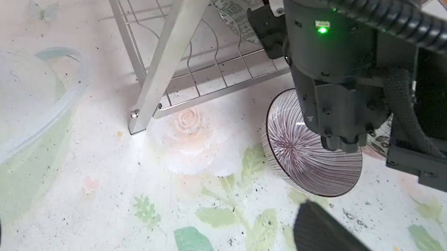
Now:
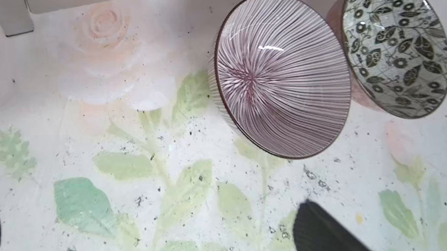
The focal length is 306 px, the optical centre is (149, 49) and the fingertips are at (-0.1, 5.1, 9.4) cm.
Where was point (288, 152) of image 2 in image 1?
[326, 194]
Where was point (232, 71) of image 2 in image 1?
[277, 143]
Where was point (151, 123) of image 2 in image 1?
[229, 185]
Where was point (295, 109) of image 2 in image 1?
[326, 165]
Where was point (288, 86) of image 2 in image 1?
[318, 149]
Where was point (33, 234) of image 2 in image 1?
out of view
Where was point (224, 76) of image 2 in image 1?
[273, 146]
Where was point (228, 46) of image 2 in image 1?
[272, 125]
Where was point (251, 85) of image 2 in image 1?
[292, 151]
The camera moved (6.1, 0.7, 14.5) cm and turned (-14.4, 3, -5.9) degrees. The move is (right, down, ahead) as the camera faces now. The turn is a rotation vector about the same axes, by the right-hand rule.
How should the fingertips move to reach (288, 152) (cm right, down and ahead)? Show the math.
Match in image 1: (326, 194)
Lens distortion: small, but non-square pixels can throw off triangulation
Estimated depth ≈ 21.0 cm
Right of the camera ≈ 9.6 cm
Down from the camera ≈ 6.7 cm
Offset = (right, down, depth) − fingertips = (9.6, 6.7, 21.0) − (-0.1, 5.1, 9.4) = (9.7, 1.6, 11.6) cm
Between the fingers? no
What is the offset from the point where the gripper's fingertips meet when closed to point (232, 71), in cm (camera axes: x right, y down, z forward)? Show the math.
Match in image 1: (277, 143)
Lens distortion: small, but non-square pixels can throw off triangulation
Estimated depth ≈ 25.6 cm
Right of the camera = (x − centre x) × depth ÷ focal length = (232 − 149) × 25.6 ÷ 306 = 6.9 cm
Down from the camera = (y − centre y) × depth ÷ focal length = (71 − 49) × 25.6 ÷ 306 = 1.8 cm
Offset = (right, down, depth) − fingertips = (6.9, 1.8, 25.6) − (-0.1, 5.1, 9.4) = (7.0, -3.3, 16.2) cm
Between the fingers? no
